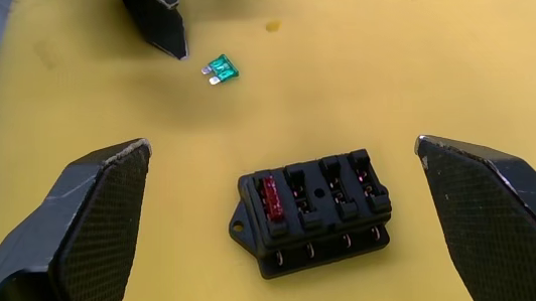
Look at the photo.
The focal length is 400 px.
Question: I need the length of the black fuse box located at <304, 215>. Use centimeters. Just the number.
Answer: 7.6

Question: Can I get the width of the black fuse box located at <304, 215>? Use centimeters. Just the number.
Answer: 4.8

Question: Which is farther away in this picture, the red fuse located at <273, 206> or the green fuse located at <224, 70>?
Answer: green fuse

